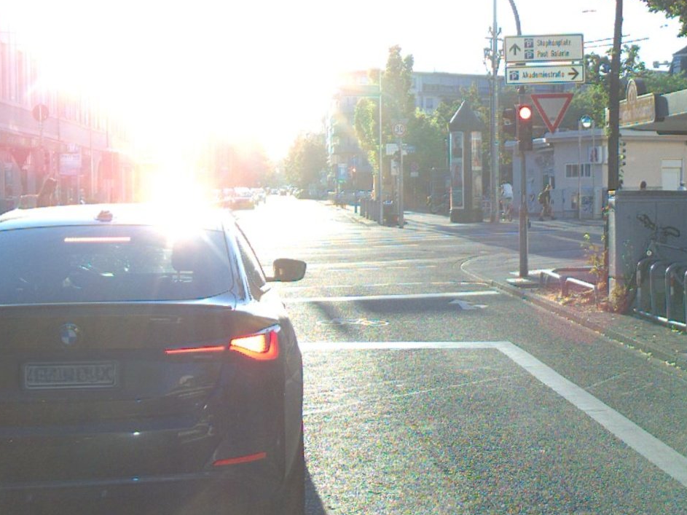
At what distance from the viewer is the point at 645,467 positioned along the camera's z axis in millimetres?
6724

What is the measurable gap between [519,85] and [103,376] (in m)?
17.9

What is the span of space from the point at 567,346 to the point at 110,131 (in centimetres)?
6515

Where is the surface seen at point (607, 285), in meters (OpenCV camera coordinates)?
(3.80, 0.39, 16.66)

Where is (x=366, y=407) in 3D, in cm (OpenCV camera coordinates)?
(17, 103, 857)

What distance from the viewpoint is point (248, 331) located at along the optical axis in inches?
189

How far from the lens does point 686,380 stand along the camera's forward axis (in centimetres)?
988

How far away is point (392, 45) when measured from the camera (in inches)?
2308

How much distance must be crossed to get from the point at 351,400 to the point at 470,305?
785 centimetres

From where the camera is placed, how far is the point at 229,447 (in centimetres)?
473

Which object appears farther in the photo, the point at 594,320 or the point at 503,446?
the point at 594,320

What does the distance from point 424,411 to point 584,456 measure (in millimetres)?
1638

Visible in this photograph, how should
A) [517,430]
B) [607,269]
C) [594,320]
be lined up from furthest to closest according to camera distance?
1. [607,269]
2. [594,320]
3. [517,430]

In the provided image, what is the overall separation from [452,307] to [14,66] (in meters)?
35.8

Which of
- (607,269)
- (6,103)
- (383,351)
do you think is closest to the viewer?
(383,351)

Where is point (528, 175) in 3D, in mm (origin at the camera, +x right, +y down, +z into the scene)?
(10762, -4537, 67872)

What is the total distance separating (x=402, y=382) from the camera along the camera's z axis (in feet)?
32.0

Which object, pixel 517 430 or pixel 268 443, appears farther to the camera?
pixel 517 430

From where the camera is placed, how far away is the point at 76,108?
203ft

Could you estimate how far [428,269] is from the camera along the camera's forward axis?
2435cm

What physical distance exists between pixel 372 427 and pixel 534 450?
3.93 ft

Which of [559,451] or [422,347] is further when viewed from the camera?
[422,347]

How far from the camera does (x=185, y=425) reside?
4.75m
